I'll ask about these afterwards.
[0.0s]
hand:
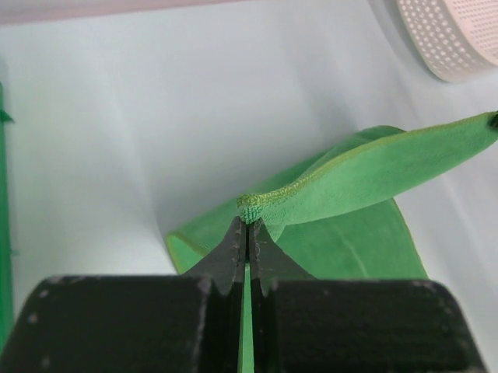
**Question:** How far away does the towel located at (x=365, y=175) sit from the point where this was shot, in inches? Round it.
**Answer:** 10 in

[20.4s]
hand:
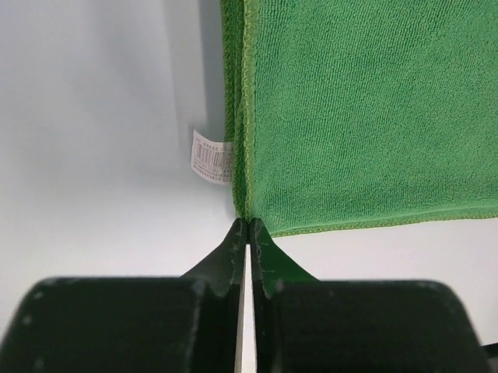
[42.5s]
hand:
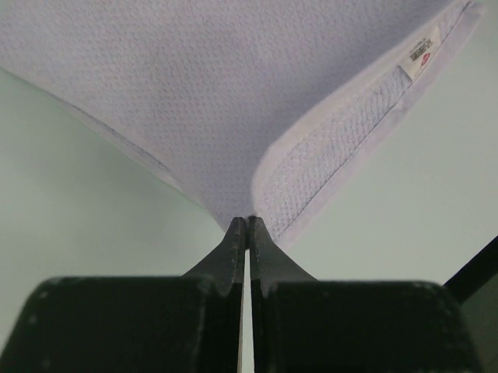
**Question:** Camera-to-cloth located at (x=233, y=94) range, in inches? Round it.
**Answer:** 8 in

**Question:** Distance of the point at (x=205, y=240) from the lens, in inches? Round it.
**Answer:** 9 in

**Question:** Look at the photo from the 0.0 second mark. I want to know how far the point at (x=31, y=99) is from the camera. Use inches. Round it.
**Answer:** 12 in

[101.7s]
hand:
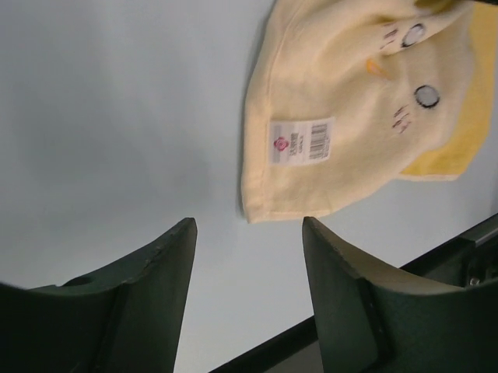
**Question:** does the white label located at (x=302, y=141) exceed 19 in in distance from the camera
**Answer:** No

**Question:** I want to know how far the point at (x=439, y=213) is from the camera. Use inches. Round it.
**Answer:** 13 in

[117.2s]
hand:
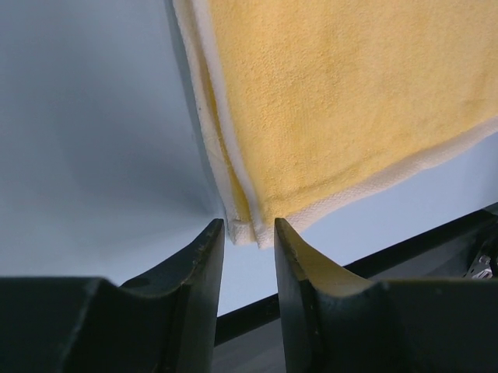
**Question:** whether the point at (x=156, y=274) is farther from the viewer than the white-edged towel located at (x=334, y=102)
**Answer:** No

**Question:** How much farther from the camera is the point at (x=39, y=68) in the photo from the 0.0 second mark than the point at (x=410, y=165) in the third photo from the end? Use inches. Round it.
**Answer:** 3 in

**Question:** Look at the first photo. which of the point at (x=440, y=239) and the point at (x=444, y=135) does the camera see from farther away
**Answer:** The point at (x=440, y=239)

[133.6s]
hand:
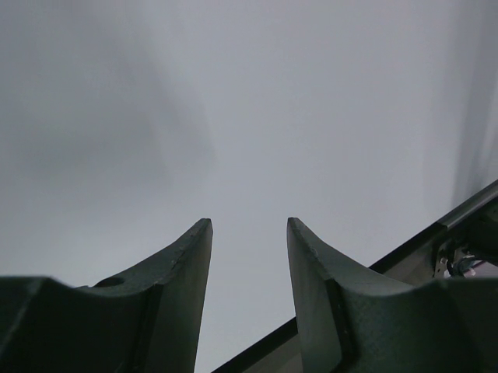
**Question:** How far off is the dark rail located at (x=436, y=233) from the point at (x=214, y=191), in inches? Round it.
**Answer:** 15 in

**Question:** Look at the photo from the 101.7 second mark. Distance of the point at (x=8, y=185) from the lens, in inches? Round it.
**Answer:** 5 in

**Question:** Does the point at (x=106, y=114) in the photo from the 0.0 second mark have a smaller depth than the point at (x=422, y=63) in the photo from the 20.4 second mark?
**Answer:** No

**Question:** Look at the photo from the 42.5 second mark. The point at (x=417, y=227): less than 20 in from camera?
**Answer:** Yes

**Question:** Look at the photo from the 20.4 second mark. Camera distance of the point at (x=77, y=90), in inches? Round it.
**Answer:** 5 in

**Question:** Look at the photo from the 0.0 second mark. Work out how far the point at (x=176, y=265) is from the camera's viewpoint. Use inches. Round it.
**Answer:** 12 in

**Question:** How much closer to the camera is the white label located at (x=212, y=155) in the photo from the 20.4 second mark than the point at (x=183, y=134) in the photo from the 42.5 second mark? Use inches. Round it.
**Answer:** 2 in

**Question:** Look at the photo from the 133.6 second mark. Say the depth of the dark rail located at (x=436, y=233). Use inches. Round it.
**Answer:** 17 in

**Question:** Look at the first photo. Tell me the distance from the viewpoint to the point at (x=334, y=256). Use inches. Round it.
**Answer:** 14 in

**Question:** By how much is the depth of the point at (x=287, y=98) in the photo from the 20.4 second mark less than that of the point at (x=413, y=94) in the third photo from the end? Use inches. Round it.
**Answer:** 3 in

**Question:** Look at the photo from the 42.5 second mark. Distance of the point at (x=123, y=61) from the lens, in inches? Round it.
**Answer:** 8 in

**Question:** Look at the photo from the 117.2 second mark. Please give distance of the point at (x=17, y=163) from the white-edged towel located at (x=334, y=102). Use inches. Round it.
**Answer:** 6 in

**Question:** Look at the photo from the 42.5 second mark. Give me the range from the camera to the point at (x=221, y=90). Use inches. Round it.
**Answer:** 8 in

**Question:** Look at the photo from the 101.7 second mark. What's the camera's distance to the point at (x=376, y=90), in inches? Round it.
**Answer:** 8 in

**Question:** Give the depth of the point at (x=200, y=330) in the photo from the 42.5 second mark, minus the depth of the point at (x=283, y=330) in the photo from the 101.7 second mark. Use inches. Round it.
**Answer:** -8 in

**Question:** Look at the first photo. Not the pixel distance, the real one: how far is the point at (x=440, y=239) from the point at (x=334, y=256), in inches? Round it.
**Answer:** 7 in

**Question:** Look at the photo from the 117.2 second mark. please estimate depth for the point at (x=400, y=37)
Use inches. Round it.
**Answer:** 6 in

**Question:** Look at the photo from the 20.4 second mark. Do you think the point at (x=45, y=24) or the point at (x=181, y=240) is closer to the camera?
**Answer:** The point at (x=45, y=24)

